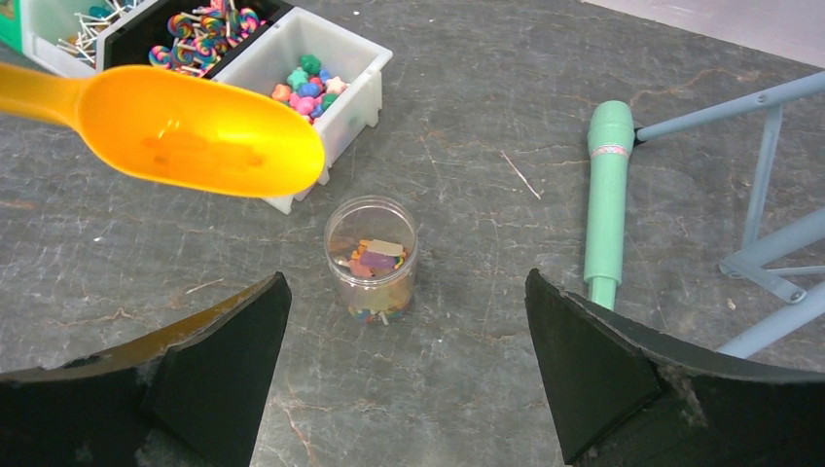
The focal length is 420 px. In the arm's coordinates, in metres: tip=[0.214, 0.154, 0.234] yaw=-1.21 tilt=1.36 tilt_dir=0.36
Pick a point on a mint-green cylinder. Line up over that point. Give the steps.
Mint-green cylinder: at (611, 135)
Going straight down, the gripper lands at: (401, 377)
Offset right in the image ~ 0.208 m
Offset up in the image ~ 0.228 m
Image right, in the arm's axes = (cos(yaw), sin(yaw)) = (cos(-1.21), sin(-1.21)) = (0.353, -0.936)
Image up, in the arm's axes = (-sin(yaw), cos(yaw)) = (0.936, 0.353)
Move = offset right * image right + offset up * image up = 0.208 * (0.353, -0.936) + 0.228 * (0.936, 0.353) = (0.287, -0.114) m
Target = tip + move = (0.214, 0.154) + (0.287, -0.114) = (0.501, 0.040) m
Length of the move = sqrt(0.287**2 + (-0.114)**2) = 0.309 m
Lined up already (within 0.02 m)? 0.309 >= 0.02, so no
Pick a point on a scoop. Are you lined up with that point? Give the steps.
Scoop: at (187, 131)
Going straight down, the gripper lands at: (401, 377)
Offset right in the image ~ -0.127 m
Offset up in the image ~ 0.109 m
Image right, in the arm's axes = (cos(yaw), sin(yaw)) = (cos(-1.21), sin(-1.21)) = (0.353, -0.936)
Image up, in the arm's axes = (-sin(yaw), cos(yaw)) = (0.936, 0.353)
Move = offset right * image right + offset up * image up = -0.127 * (0.353, -0.936) + 0.109 * (0.936, 0.353) = (0.057, 0.157) m
Target = tip + move = (0.214, 0.154) + (0.057, 0.157) = (0.271, 0.311) m
Length of the move = sqrt(0.057**2 + 0.157**2) = 0.167 m
Lined up (within 0.02 m)? 0.167 >= 0.02, so no
